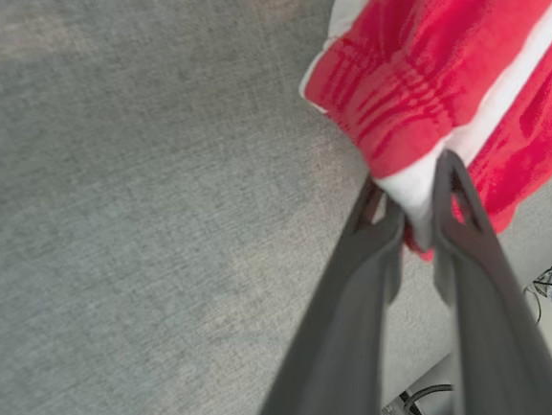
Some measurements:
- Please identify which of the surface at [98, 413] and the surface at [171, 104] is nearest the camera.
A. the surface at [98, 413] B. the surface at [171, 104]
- B
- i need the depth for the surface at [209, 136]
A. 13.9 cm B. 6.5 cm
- A
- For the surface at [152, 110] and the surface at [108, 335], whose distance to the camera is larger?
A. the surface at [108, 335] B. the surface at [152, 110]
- A
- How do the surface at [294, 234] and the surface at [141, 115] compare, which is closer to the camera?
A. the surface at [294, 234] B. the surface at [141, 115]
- B
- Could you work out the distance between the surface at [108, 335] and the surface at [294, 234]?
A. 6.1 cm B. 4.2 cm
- A
